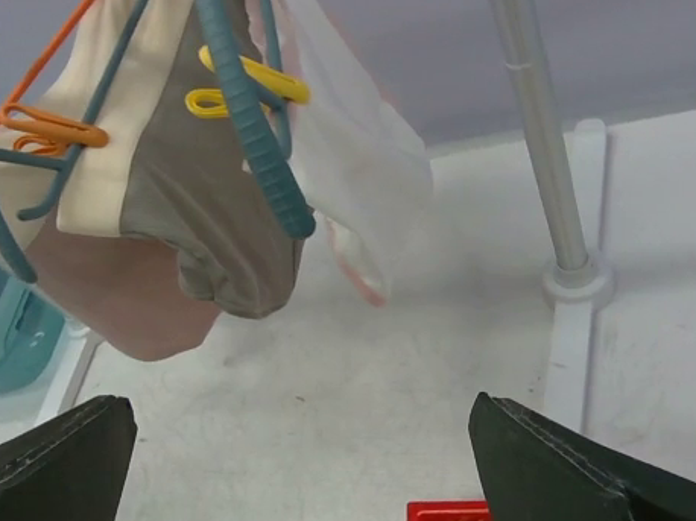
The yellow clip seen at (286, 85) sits 19.0 centimetres from the gripper's fingertips.
